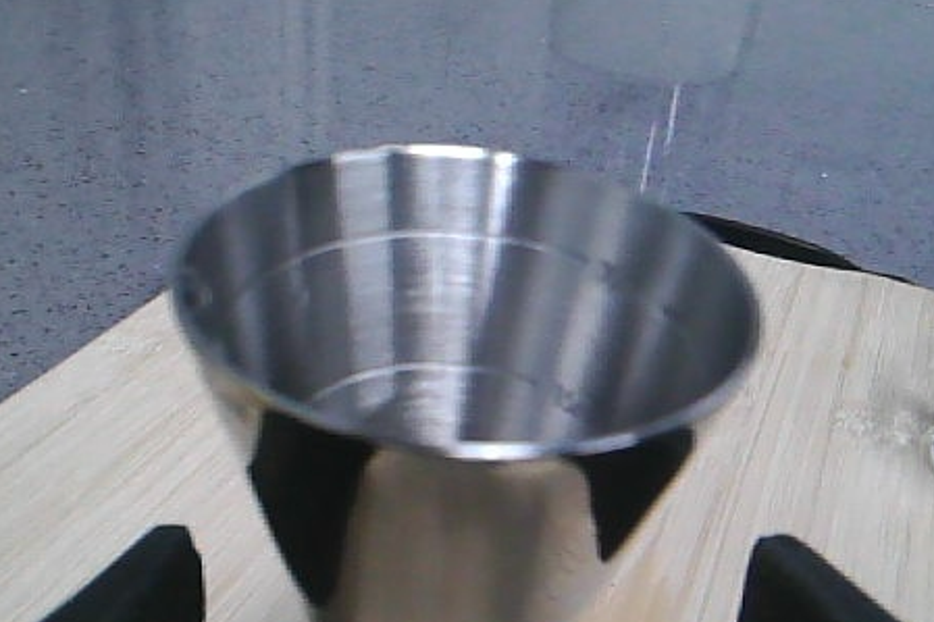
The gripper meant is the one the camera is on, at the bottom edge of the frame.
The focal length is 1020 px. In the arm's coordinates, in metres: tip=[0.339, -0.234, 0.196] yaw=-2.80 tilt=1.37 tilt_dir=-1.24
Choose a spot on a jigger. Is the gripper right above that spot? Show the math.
Jigger: at (456, 333)
Going straight down, the gripper lands at: (476, 603)
Gap right in the picture ≈ -0.004 m
Gap up in the picture ≈ 0.006 m
Picture right, in the arm's axes = (cos(yaw), sin(yaw)) = (cos(-2.80), sin(-2.80)) = (-0.942, -0.335)
Picture up, in the arm's axes = (-sin(yaw), cos(yaw)) = (0.335, -0.942)
Move = gap right · picture right + gap up · picture up = -0.004 · (-0.942, -0.335) + 0.006 · (0.335, -0.942) = (0.006, -0.004) m
New position = tip + move = (0.339, -0.234) + (0.006, -0.004) = (0.345, -0.238) m
Length of the move = √(0.006² + (-0.004)²) = 0.007 m
Lined up (within 0.02 m)? 0.007 < 0.02, so yes
